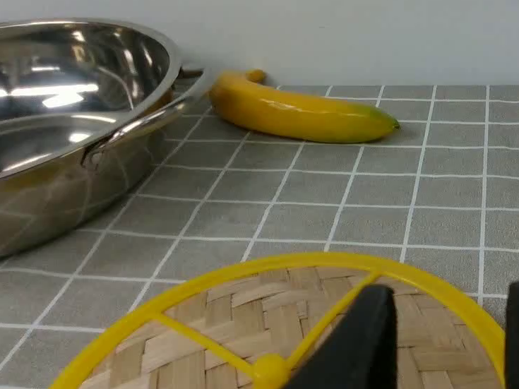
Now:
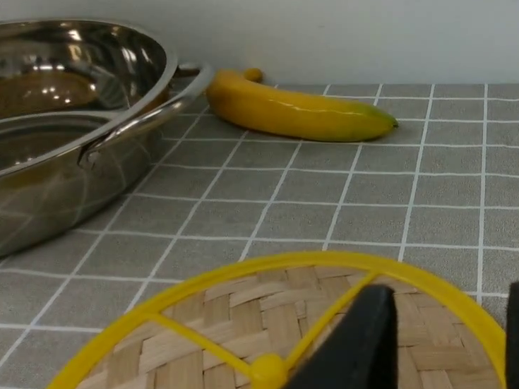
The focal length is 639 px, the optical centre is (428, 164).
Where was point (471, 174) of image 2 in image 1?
[472, 176]
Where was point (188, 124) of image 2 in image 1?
[190, 125]
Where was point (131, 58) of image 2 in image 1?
[134, 59]
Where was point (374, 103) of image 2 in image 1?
[376, 104]
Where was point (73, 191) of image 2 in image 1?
[76, 192]
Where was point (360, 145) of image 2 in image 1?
[362, 147]
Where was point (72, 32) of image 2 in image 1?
[76, 33]
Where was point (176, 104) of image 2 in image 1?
[180, 105]
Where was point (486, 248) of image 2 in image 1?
[487, 250]
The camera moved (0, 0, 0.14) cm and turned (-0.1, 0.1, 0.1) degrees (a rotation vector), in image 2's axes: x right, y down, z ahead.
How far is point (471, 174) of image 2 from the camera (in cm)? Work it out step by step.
Same point in image 1: (472, 176)
Lens distortion: small
With the camera's turn undone = (472, 176) rotated by (0.1, -0.1, -0.1) degrees = (471, 175)
Shift in y = 175 − 174 = 1 px, too small to triangulate
Depth ≈ 44.8 cm
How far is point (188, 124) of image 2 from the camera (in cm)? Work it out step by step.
Same point in image 1: (190, 125)
Lens distortion: small
With the camera's turn undone = (190, 125) rotated by (0.1, -0.1, -0.1) degrees = (189, 124)
Shift in x = 189 − 188 = 1 px, too small to triangulate
Depth ≈ 53.1 cm
